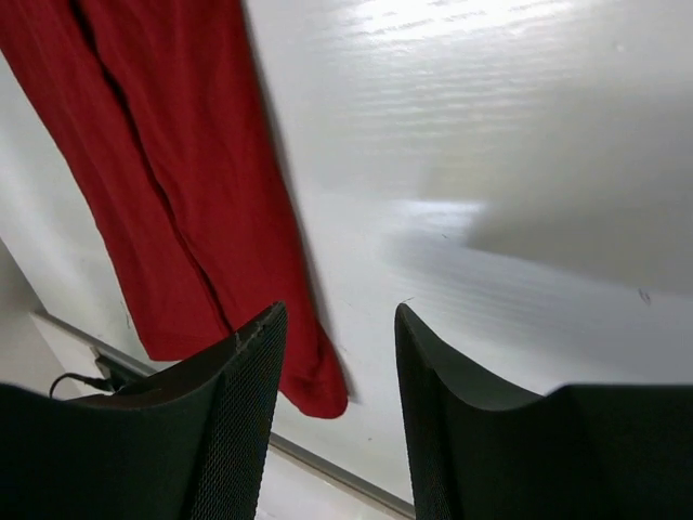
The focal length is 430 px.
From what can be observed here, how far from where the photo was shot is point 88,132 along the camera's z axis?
0.844 ft

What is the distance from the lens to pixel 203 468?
0.072 m

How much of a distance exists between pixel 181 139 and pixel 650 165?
0.191m

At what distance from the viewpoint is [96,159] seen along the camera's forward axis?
267mm

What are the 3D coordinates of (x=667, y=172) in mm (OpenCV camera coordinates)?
(84, -23, 113)

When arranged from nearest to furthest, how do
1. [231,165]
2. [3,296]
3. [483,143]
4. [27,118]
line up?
[483,143] < [231,165] < [27,118] < [3,296]

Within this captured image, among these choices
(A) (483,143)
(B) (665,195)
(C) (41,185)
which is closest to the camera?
(B) (665,195)

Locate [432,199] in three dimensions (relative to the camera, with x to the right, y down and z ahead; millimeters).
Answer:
(28, -21, 157)

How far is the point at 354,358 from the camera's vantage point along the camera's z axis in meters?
0.235

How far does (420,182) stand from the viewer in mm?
156

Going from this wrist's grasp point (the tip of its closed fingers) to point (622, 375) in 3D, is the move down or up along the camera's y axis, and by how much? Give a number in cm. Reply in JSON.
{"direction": "down", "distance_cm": 2.3}

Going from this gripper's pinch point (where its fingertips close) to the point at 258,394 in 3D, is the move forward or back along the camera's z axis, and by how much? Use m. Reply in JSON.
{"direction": "back", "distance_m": 0.040}

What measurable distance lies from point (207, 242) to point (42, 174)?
0.219 meters

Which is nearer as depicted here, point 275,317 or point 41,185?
point 275,317

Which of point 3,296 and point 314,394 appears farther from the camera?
point 3,296

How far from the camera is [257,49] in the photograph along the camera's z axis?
167 mm

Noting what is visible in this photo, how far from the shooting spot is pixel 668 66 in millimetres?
102

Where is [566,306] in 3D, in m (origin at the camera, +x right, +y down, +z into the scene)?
(0.074, 0.017, 0.148)

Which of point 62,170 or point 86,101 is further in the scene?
point 62,170

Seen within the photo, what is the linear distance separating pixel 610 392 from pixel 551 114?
0.108 metres

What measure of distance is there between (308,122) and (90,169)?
0.194 m

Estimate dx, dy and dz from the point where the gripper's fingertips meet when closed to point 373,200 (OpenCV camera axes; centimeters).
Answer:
(1.3, -4.2, 2.4)

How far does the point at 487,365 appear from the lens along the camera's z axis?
18.3cm

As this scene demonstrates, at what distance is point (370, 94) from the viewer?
150mm

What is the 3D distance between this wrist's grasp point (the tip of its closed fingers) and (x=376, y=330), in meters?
0.068

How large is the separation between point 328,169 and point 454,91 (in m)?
0.063

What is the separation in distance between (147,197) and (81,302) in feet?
1.002
